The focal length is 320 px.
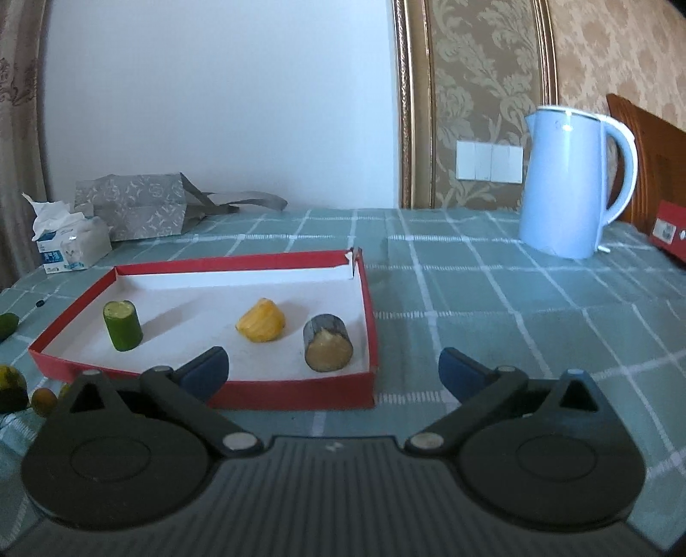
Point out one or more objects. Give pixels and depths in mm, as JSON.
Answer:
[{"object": "upright green cucumber chunk", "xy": [122, 326], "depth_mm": 242}]

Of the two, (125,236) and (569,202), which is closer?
(569,202)

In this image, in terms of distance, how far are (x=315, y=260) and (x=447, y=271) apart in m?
0.162

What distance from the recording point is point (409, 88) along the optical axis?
589mm

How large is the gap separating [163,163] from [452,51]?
0.808 meters

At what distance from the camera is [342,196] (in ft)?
2.635

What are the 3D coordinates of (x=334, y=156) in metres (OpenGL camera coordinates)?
(0.003, 0.289, -0.763)

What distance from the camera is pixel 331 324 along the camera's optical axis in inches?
9.17

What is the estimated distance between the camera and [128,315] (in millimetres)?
247

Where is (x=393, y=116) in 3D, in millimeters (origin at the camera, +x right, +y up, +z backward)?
(140, 360, -670)

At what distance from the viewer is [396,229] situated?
1.730 feet

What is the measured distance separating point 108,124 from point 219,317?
0.898m

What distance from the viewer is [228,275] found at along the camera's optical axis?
1.188 feet

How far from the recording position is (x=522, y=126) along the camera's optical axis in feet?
1.972

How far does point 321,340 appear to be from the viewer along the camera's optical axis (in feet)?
0.736

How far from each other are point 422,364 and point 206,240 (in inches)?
16.51

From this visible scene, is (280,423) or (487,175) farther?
(487,175)

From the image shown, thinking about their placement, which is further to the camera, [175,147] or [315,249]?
[175,147]
